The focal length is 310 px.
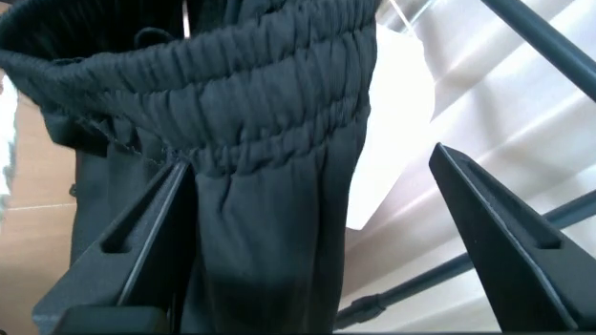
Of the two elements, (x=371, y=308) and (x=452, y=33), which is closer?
(x=371, y=308)

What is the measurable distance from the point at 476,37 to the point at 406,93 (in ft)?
0.552

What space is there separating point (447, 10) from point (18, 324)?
128.0cm

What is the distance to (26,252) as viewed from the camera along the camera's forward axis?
91.4 centimetres

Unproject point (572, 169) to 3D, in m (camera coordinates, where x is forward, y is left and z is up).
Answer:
(0.439, -0.397, -0.003)

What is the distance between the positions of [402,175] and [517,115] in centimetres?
22.5

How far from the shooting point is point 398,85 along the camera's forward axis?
19.96 inches

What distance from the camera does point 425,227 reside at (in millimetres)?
605

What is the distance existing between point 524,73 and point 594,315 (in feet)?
1.754

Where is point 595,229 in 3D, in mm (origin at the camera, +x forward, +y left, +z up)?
(411, -405, -84)

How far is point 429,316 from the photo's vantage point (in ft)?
2.117

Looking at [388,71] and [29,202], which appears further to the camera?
[29,202]

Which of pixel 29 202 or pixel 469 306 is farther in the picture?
pixel 29 202

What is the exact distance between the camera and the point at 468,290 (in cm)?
56.6

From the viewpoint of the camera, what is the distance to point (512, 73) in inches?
19.41

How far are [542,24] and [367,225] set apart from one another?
0.511 meters

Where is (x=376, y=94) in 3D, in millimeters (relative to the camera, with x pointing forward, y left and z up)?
(524, -134, 124)

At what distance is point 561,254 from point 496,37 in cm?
55.3

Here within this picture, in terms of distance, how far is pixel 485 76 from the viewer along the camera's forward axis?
0.521m

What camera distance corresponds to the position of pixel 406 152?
562 mm

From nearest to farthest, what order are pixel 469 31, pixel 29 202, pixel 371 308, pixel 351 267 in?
pixel 371 308
pixel 469 31
pixel 351 267
pixel 29 202

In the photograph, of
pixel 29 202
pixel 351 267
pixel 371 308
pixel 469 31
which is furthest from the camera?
pixel 29 202

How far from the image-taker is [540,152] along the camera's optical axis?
1.579 feet
